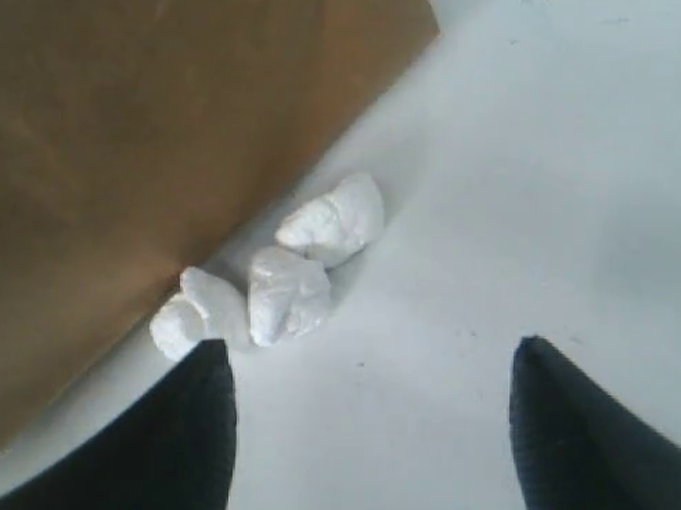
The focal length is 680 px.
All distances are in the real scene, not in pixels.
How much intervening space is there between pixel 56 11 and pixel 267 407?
0.312 feet

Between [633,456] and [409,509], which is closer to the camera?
[633,456]

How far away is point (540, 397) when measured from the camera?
3.94 inches

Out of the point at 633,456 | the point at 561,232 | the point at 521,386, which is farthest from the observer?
the point at 561,232

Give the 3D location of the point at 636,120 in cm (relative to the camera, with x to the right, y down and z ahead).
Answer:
(7.5, -3.4, 17.0)

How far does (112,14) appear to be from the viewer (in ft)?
0.365

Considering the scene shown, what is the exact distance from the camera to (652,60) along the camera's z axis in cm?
17.6

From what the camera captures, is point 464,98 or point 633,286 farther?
point 464,98

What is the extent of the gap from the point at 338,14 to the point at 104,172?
0.197ft

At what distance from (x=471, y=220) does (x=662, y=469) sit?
0.315 feet

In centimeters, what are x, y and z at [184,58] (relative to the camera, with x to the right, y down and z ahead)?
(-2.9, -3.6, 12.4)

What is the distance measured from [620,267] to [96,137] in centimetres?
11.5

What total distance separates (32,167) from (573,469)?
0.319 ft

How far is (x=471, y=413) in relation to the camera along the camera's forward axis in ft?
0.490

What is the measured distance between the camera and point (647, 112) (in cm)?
17.0

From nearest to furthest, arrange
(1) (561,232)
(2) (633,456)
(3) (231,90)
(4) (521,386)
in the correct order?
1. (2) (633,456)
2. (4) (521,386)
3. (3) (231,90)
4. (1) (561,232)

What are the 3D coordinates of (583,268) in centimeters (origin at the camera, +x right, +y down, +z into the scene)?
(5.6, 0.3, 15.6)

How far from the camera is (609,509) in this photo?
0.077 meters

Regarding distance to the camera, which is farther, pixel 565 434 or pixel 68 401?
pixel 68 401

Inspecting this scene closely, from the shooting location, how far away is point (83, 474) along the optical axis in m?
0.079

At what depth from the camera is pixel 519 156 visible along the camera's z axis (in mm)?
172

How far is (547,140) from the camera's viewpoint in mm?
173

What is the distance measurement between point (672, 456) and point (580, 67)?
127mm
